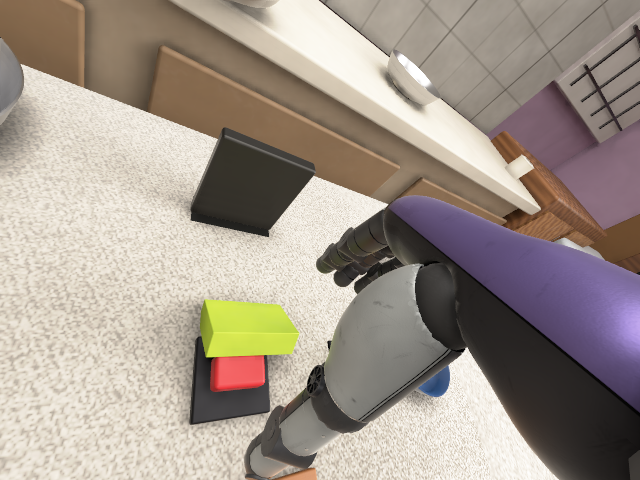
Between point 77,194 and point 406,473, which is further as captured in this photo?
point 406,473

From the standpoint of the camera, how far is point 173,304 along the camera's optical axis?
1.257 ft

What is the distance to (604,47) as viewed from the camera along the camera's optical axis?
179.2cm

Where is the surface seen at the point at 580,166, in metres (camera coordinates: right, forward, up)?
(2.535, 2.715, 0.715)

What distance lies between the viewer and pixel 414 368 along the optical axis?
0.403 ft

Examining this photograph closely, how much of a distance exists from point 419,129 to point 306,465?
0.933 m

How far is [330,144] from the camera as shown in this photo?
91.6cm

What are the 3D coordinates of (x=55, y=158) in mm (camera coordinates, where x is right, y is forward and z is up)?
(-377, 397, 116)

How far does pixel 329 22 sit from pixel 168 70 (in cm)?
60.0

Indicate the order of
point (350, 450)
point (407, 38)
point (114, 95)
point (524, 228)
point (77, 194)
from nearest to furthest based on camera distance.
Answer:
point (77, 194), point (350, 450), point (114, 95), point (407, 38), point (524, 228)

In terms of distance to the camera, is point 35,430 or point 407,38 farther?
point 407,38

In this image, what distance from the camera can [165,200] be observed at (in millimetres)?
460

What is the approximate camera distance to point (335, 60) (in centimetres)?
75.8

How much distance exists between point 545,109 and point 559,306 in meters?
2.970

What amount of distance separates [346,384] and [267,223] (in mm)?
422

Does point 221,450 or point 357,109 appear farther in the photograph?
point 357,109

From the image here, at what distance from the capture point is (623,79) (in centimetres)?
202.0

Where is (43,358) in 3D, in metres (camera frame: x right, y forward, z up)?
(-0.284, 0.286, -0.122)

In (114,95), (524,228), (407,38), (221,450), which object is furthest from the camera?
(524,228)

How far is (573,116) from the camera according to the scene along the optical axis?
7.696 feet

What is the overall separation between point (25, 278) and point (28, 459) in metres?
0.179

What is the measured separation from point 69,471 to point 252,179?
0.376 meters

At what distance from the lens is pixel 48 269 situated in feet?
1.072
